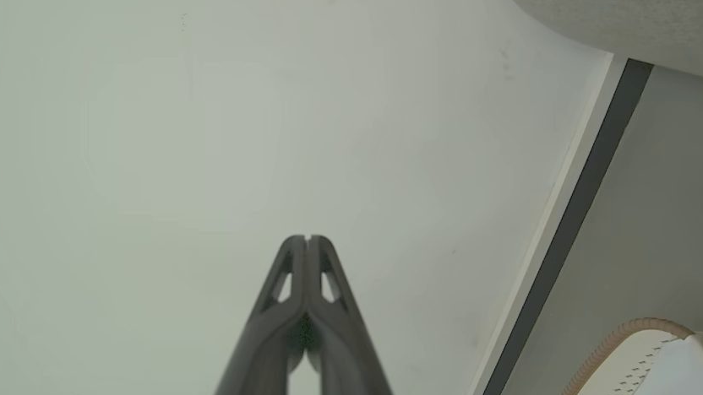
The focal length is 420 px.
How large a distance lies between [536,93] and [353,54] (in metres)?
0.26

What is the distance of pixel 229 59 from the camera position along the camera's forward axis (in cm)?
50.6

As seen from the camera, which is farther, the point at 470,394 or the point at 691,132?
the point at 470,394

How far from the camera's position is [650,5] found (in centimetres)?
23.3

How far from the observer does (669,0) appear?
0.718 ft

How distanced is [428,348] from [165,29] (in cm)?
68.1

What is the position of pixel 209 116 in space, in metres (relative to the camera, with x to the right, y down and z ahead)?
(-0.185, -0.107, 0.531)

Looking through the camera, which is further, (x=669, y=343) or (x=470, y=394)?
(x=470, y=394)

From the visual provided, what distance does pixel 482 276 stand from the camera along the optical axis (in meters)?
0.72

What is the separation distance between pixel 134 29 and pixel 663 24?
49.6 centimetres

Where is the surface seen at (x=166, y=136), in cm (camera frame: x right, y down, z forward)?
(-24.5, -8.2, 53.4)

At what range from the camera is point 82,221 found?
56.6 cm

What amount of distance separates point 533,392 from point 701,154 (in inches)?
19.12

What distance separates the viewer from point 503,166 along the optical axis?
0.63m

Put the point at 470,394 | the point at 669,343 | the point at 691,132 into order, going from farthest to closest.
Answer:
1. the point at 470,394
2. the point at 691,132
3. the point at 669,343

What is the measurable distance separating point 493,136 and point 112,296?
0.64 meters

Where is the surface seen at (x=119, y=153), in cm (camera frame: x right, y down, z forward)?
(-31.2, -6.1, 53.3)

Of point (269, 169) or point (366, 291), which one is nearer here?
point (269, 169)

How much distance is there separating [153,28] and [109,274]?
379mm

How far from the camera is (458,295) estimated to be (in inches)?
28.93

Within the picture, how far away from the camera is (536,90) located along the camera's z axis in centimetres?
58.8

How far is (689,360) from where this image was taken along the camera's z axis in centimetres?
42.3

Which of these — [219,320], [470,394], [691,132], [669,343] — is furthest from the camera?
[470,394]
